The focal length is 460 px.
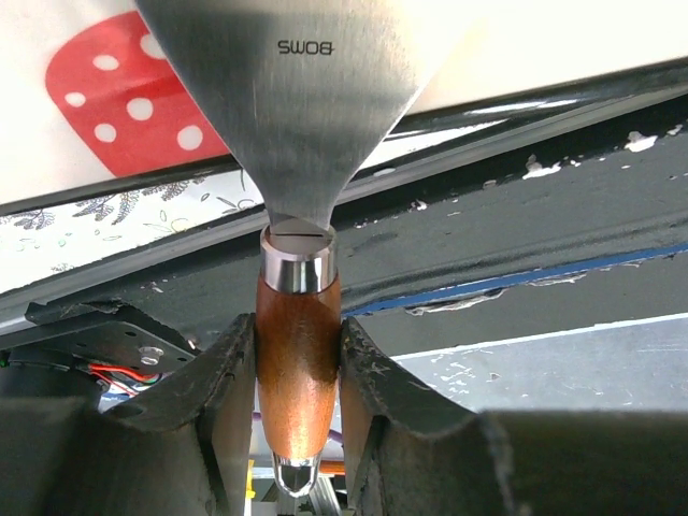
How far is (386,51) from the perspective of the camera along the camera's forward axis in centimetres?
9.0

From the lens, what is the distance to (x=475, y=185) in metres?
0.16

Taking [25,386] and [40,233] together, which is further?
[25,386]

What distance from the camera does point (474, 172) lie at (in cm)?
15.3

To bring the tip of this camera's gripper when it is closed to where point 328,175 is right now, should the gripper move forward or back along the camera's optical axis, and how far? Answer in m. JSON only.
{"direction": "back", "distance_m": 0.045}

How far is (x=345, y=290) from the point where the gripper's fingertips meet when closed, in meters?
0.07

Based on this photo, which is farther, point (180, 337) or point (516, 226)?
point (180, 337)

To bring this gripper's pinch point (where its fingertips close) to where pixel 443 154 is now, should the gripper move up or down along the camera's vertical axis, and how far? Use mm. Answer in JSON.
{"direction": "up", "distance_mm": 52}

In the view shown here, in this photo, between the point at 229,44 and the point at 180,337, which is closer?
the point at 229,44

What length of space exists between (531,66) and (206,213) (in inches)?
4.41

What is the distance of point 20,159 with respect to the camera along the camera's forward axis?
13.8cm

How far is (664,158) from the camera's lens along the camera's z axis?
0.14 metres

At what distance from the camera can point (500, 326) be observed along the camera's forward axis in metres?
0.23

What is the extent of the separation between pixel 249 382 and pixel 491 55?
0.305 feet

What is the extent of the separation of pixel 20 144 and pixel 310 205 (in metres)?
0.10

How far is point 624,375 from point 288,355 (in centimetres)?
26.8

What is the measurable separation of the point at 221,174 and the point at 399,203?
2.42 inches

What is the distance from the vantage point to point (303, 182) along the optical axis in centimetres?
10.4

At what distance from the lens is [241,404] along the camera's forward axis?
74 millimetres

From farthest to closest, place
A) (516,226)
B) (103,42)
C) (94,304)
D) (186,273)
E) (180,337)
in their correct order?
(180,337) → (94,304) → (186,273) → (516,226) → (103,42)

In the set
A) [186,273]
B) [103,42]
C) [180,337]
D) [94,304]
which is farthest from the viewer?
[180,337]

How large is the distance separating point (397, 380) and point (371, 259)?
0.353 feet

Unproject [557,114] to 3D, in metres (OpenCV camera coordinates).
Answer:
(0.059, -0.040, 0.133)

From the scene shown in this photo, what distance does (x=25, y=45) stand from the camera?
0.10m

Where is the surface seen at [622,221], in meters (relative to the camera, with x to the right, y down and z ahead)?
(0.097, -0.013, 0.170)

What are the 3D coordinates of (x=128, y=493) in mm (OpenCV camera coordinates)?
(-14, 16, 29)

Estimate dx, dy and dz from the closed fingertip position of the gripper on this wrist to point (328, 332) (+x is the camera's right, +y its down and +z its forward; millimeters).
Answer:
(11, -1, -26)
